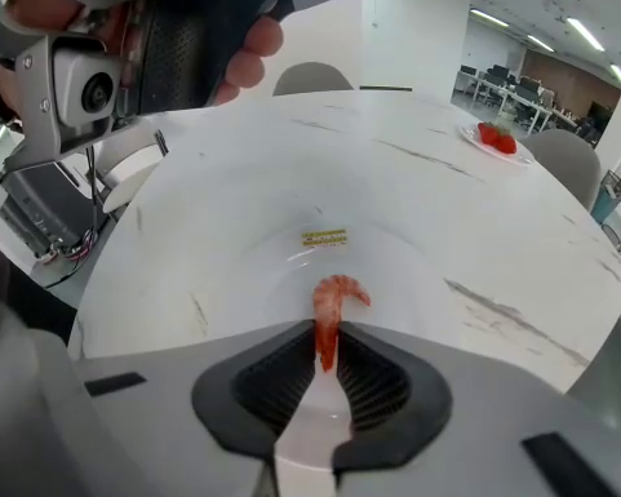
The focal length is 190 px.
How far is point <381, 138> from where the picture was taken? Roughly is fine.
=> 0.27 m
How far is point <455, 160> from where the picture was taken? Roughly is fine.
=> 0.22 m
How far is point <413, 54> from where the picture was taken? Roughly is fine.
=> 2.43 m
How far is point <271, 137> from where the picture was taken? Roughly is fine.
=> 0.30 m
